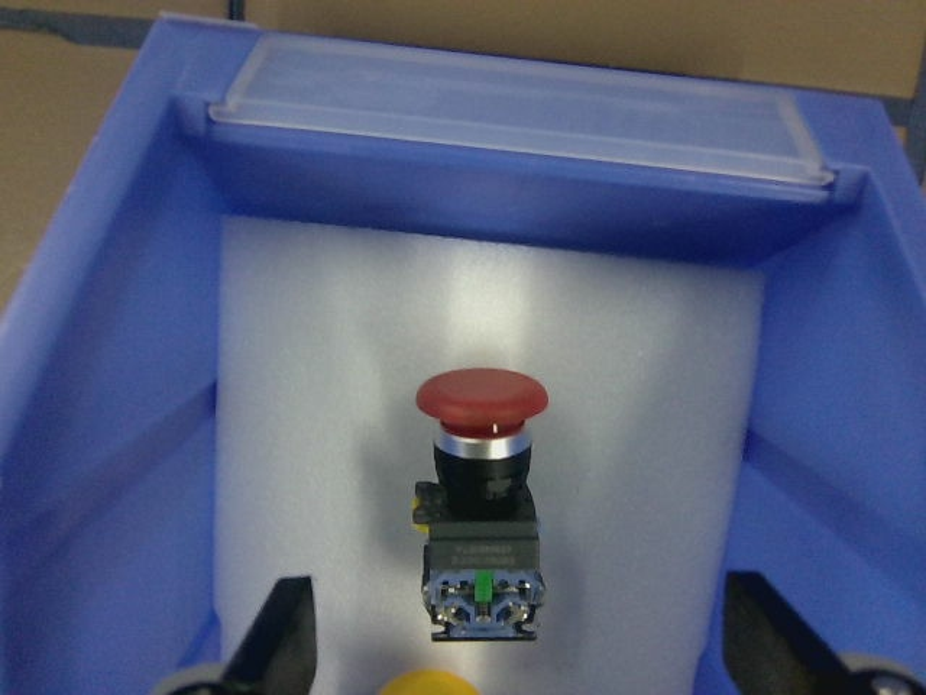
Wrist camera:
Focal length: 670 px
which nearer the red button at pixel (483, 404) vs the blue bin at pixel (107, 329): blue bin
the red button at pixel (483, 404) len (centimeters): 3.8
